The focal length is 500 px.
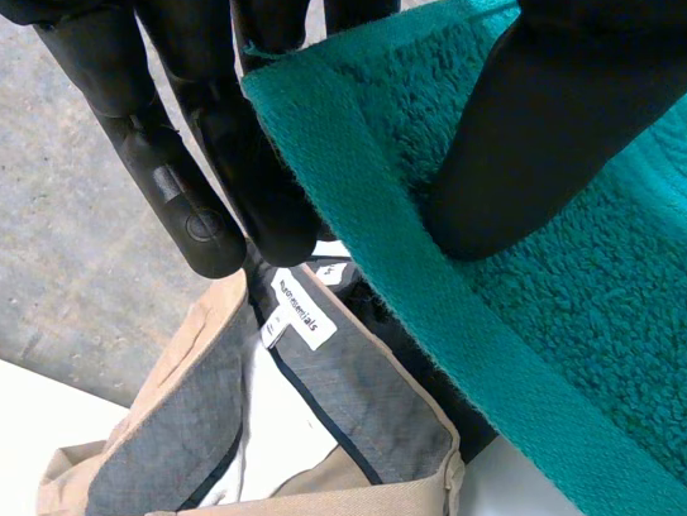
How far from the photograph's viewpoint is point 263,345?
0.264 m

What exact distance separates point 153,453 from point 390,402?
109 mm

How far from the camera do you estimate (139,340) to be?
553 millimetres

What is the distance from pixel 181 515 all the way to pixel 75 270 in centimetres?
39.6

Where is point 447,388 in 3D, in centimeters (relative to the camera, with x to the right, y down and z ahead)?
(4.6, 5.8, 21.8)

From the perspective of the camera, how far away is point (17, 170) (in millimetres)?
449

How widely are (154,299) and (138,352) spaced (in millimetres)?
66

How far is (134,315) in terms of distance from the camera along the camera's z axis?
0.543 meters

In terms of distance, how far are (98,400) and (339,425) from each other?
42.0 cm

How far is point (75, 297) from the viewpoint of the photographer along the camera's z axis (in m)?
0.510

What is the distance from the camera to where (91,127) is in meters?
0.465

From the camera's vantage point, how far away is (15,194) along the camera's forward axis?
454mm

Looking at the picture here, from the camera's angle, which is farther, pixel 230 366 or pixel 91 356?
pixel 91 356

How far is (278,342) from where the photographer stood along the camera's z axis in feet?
0.851

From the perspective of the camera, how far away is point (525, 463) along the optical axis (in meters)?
0.199

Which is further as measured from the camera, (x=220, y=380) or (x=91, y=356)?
(x=91, y=356)

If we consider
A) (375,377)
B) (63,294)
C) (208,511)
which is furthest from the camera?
(63,294)

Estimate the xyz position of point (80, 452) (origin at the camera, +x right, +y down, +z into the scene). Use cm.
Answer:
(-23.0, 17.0, 42.6)

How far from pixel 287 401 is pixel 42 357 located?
39.7 cm

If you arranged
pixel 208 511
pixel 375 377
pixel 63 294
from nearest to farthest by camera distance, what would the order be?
pixel 208 511, pixel 375 377, pixel 63 294

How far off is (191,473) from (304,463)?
0.052 metres

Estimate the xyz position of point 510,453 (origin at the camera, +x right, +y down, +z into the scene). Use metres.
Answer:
(0.070, 0.082, 0.205)
